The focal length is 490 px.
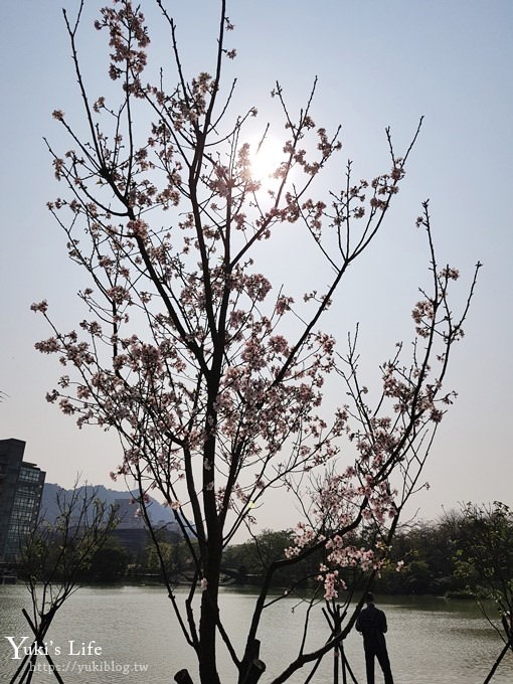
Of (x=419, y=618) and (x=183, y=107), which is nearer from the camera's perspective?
(x=183, y=107)

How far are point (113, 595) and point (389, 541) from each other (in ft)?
133

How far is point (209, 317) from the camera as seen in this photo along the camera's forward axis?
3.58 m

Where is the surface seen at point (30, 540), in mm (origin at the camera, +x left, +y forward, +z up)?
(2956, 6473, -2600)

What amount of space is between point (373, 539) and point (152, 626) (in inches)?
742

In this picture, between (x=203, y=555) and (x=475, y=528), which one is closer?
(x=203, y=555)

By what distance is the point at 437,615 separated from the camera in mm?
28984

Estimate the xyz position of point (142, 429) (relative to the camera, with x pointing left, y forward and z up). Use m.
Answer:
(0.84, 3.65, -0.64)

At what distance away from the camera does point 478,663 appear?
13586 millimetres

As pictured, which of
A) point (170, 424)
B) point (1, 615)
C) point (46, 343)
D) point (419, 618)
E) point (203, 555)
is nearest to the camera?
point (203, 555)

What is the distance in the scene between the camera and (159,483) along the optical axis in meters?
3.29

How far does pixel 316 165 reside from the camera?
443 cm

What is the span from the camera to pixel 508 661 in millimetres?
14234

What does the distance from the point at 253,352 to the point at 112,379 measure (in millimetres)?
1249

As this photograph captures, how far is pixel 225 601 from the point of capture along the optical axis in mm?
36500

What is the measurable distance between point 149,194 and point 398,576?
2075 inches

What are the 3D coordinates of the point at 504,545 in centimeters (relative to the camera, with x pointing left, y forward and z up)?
(-429, 856, -353)

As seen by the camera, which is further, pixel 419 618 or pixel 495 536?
pixel 419 618

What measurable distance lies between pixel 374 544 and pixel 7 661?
12.4 m

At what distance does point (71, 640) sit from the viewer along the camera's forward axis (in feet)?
51.0

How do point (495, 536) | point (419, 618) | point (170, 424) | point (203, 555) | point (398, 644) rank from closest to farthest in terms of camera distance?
point (203, 555) → point (170, 424) → point (495, 536) → point (398, 644) → point (419, 618)

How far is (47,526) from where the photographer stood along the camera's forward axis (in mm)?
7801

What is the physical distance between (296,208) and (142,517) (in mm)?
2897
